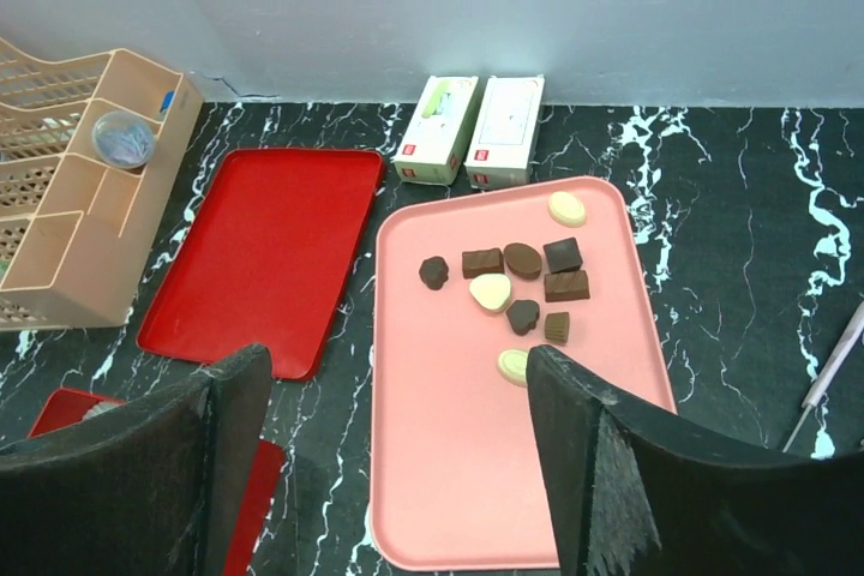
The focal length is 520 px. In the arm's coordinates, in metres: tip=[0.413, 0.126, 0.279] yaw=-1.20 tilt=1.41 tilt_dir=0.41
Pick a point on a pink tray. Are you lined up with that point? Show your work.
Pink tray: at (459, 507)
Going straight down, the gripper lands at: (510, 497)
Offset right in the image ≈ -0.037 m
Offset up in the image ≈ -0.005 m
Image right, in the arm's axes = (cos(yaw), sin(yaw)) = (cos(-1.20), sin(-1.20)) = (0.362, -0.932)
Image up, in the arm's axes = (-sin(yaw), cos(yaw)) = (0.932, 0.362)
Move = offset right × image right + offset up × image up = -0.037 × (0.362, -0.932) + (-0.005) × (0.932, 0.362) = (-0.018, 0.033) m
Goal = tip + move = (0.413, 0.126) + (-0.018, 0.033) = (0.395, 0.159) m
Length of the move = √((-0.018)² + 0.033²) = 0.038 m
Lined up (within 0.02 m)? 0.038 ≥ 0.02, so no
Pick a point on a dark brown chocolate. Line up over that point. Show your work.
Dark brown chocolate: at (522, 258)
Going straight down, the gripper lands at: (510, 497)
Offset right in the image ≈ 0.031 m
Offset up in the image ≈ 0.181 m
Image right, in the arm's axes = (cos(yaw), sin(yaw)) = (cos(-1.20), sin(-1.20)) = (0.362, -0.932)
Image up, in the arm's axes = (-sin(yaw), cos(yaw)) = (0.932, 0.362)
Move = offset right × image right + offset up × image up = 0.031 × (0.362, -0.932) + 0.181 × (0.932, 0.362) = (0.180, 0.037) m
Goal = tip + move = (0.413, 0.126) + (0.180, 0.037) = (0.593, 0.163) m
Length of the move = √(0.180² + 0.037²) = 0.184 m
Lined up before the move (within 0.02 m)? 0.184 ≥ 0.02, so no
